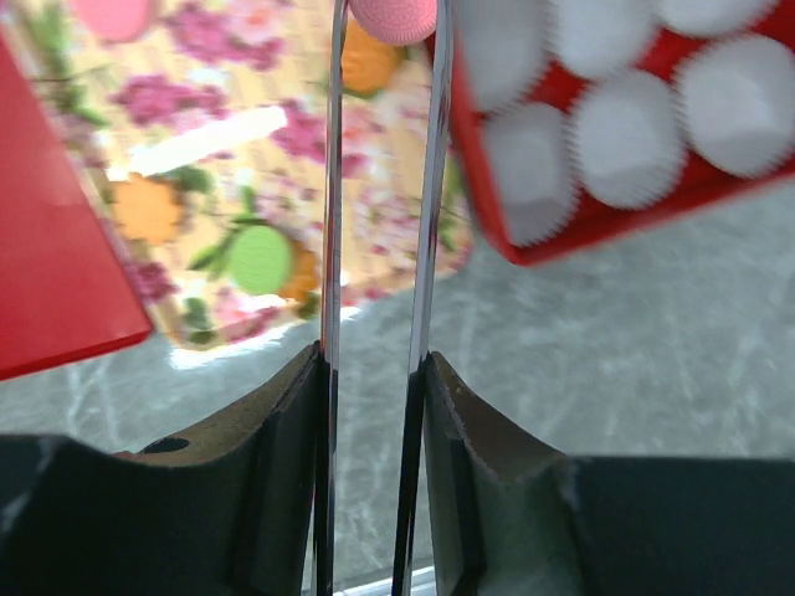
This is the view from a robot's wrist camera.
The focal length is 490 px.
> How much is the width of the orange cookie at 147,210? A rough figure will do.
0.04m.
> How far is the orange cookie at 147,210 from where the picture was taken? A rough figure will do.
0.29m.
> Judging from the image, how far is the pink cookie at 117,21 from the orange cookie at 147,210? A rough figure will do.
0.10m.
